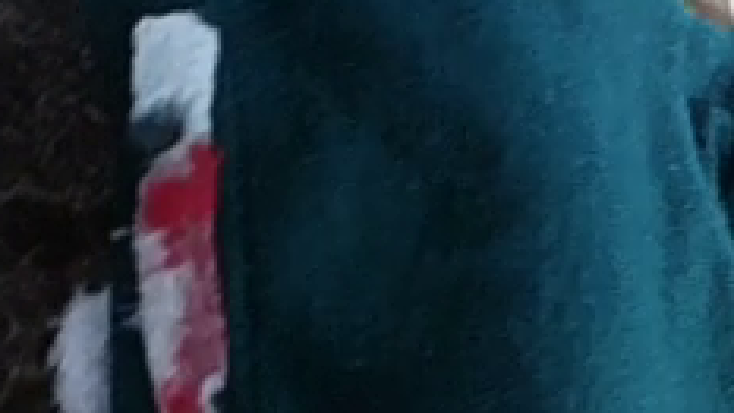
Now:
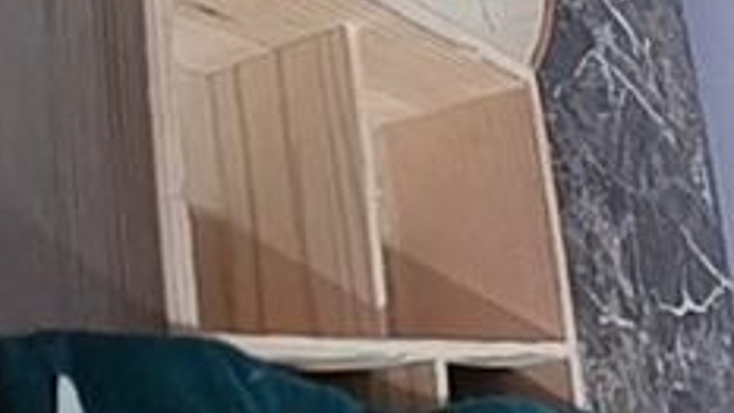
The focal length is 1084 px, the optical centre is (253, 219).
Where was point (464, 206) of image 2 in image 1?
out of view
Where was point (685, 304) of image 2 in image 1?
out of view
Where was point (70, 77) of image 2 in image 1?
out of view
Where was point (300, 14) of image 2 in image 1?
out of view
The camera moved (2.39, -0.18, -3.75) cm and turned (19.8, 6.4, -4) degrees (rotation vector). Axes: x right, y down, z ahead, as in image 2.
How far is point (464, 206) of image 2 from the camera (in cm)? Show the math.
Match in image 1: out of view, so can't triangulate
Depth ≈ 29.4 cm
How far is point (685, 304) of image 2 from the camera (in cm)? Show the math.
Match in image 1: out of view, so can't triangulate
Depth ≈ 56.5 cm
